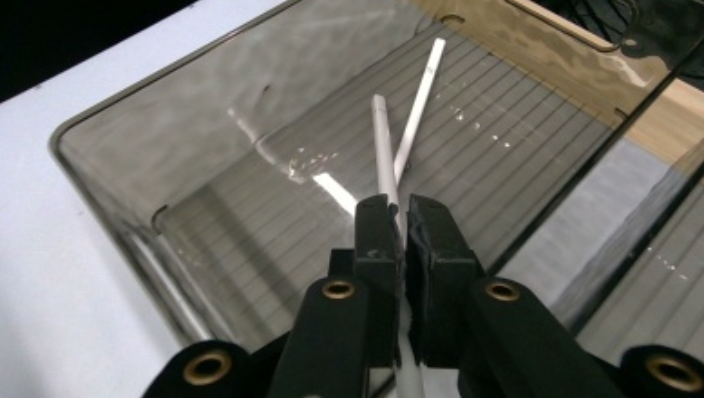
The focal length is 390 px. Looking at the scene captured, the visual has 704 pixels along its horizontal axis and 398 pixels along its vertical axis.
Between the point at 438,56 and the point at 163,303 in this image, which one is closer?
the point at 163,303

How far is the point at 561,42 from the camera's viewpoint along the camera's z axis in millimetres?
243

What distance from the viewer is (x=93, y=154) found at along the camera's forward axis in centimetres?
17.2

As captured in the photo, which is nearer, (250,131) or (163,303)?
(163,303)

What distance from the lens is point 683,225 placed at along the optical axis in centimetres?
20.3

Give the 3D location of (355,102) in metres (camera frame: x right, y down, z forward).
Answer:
(0.002, -0.063, 0.254)

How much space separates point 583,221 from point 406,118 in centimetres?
11.6

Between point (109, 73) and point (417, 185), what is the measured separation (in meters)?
0.238

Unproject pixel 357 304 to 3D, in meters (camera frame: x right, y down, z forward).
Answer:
(0.001, 0.018, 0.065)

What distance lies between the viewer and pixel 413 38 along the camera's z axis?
280mm

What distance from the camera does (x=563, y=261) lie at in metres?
0.198

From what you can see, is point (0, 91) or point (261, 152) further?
point (0, 91)

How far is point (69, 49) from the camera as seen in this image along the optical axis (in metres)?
0.307

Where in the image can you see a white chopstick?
(384, 147)

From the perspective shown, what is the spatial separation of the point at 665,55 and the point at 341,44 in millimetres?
175

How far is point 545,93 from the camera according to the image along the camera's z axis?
25.0 cm

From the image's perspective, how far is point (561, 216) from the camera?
0.688ft

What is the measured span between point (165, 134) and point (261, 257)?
0.256 feet
